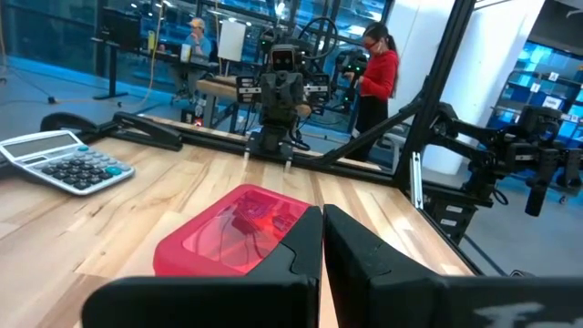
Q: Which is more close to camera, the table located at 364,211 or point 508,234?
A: table located at 364,211
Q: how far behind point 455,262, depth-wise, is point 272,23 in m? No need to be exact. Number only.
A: 2.9
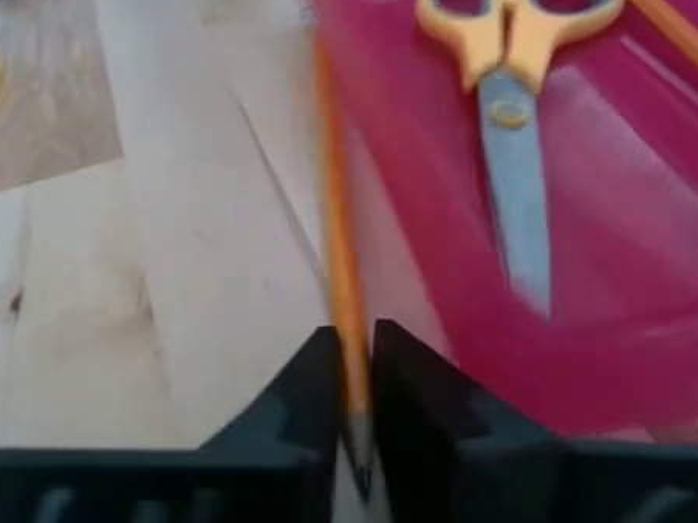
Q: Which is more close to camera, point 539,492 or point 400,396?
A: point 539,492
